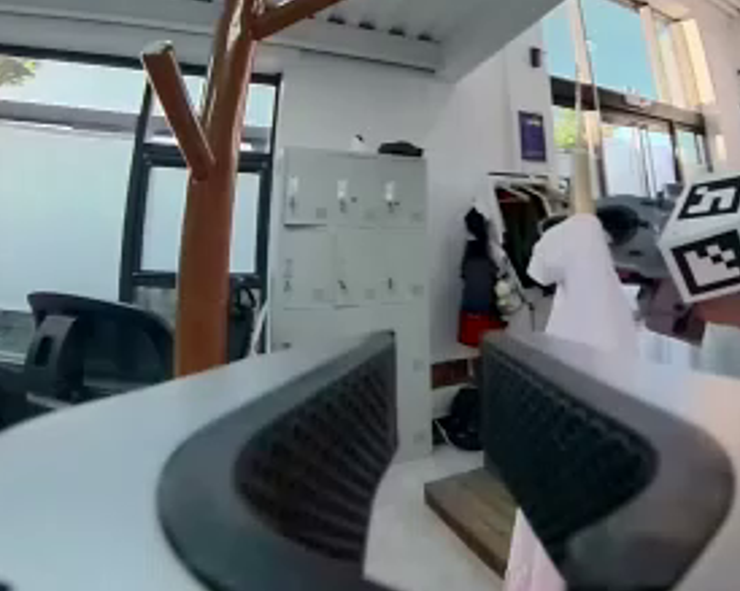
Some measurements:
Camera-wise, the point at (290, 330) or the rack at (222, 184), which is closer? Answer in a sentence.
The rack at (222, 184) is nearer.
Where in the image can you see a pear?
I don't see a pear.
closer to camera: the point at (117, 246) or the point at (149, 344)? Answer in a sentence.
The point at (149, 344) is closer to the camera.
